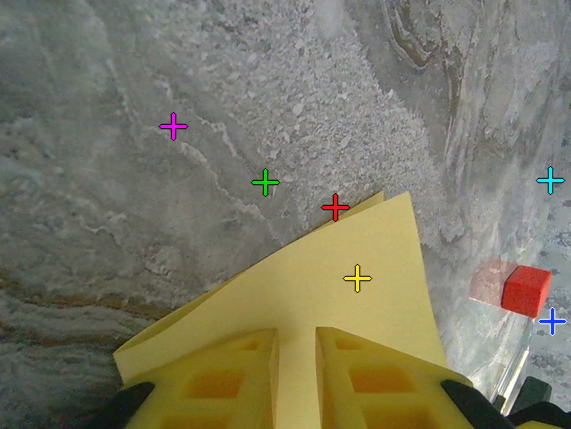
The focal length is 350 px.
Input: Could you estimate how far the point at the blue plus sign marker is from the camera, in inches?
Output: About 22.8in.
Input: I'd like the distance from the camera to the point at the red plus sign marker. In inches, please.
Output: About 4.2in.
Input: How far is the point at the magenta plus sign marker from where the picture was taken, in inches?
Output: About 2.6in.
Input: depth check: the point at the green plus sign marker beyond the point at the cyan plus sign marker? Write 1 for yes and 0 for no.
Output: 0
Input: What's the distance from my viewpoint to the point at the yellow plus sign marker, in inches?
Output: About 4.7in.
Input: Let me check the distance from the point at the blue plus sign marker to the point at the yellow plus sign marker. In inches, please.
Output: About 25.2in.
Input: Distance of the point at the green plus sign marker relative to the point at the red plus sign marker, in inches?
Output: About 1.2in.
